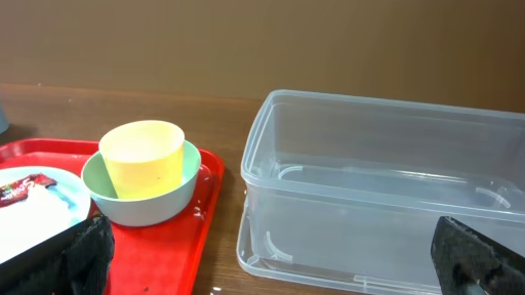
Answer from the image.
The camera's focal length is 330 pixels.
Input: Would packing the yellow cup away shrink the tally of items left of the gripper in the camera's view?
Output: yes
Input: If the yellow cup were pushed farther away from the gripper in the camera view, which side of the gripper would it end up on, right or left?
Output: left
